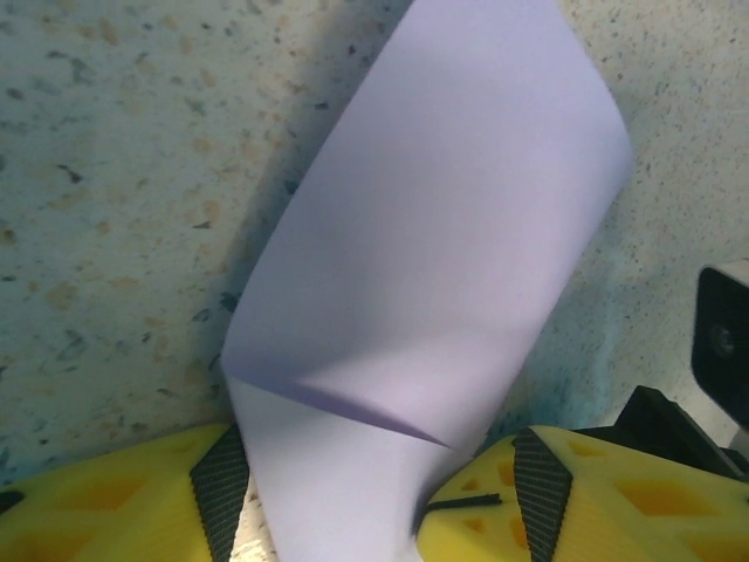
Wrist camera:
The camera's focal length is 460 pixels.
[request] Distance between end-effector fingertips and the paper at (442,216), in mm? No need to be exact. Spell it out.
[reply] Fifty-seven millimetres.
